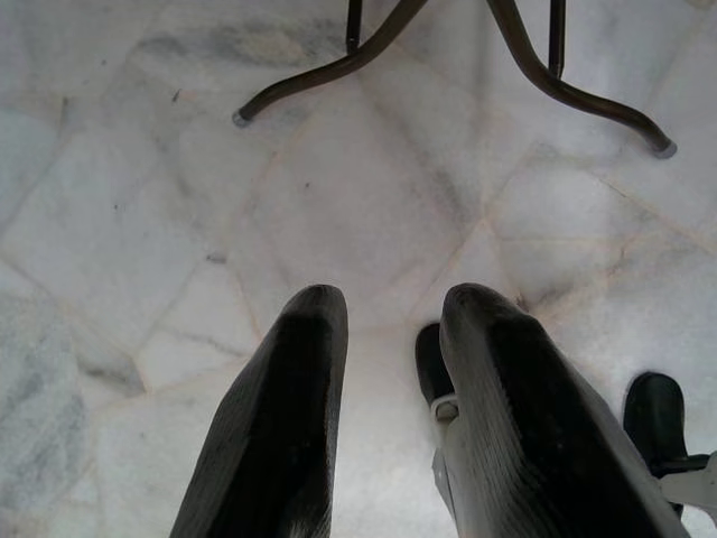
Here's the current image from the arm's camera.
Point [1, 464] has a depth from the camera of 73 cm.
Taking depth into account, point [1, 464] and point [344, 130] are 77 cm apart.
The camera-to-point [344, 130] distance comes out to 72 cm.
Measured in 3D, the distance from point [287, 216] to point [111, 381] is 39 cm.
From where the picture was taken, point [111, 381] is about 72 cm away.
